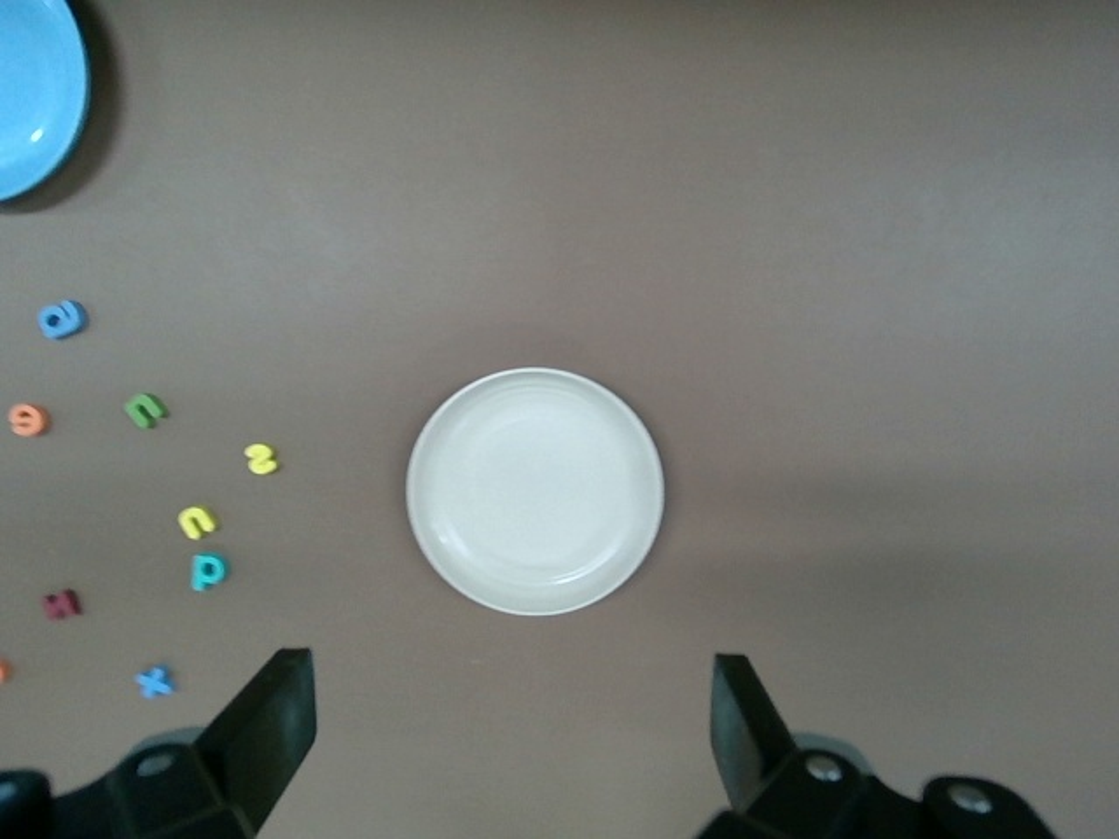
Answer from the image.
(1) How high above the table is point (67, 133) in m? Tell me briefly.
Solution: It's 0.019 m up.
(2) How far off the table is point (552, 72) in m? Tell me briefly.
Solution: It's 0.000 m up.
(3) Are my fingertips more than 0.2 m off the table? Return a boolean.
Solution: True.
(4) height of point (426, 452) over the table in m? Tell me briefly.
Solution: Its height is 0.020 m.
